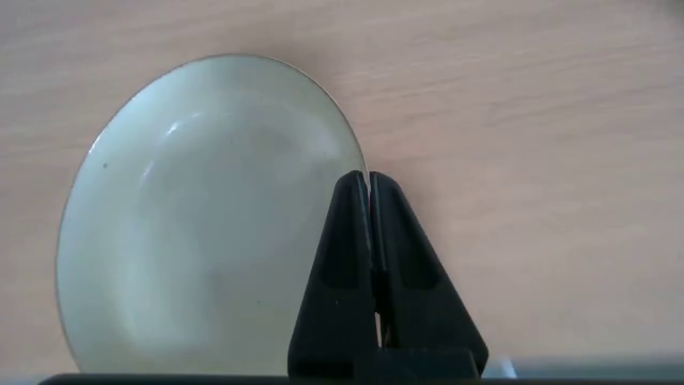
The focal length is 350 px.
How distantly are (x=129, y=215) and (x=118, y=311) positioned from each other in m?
0.05

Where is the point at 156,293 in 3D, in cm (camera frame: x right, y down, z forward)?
(-10.1, 5.5, 18.8)

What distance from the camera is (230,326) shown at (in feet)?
0.56

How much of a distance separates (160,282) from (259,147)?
9.2 centimetres

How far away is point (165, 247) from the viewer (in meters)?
0.19

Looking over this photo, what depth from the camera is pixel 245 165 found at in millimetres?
193

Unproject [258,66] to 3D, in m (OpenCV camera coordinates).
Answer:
(-0.044, -0.067, 0.183)

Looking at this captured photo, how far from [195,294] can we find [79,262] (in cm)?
6.6

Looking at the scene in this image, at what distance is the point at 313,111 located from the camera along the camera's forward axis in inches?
7.10

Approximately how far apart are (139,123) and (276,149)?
0.08 m

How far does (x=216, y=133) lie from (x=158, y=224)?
0.06 metres

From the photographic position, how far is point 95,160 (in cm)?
19.3

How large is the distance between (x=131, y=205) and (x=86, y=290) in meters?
0.05

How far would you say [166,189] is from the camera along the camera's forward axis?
203 millimetres

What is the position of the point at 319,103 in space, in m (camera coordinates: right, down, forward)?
(-0.012, -0.046, 0.178)

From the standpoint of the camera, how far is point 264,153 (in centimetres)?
19.3

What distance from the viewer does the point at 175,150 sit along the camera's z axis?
206mm

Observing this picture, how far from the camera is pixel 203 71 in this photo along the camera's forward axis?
191 mm
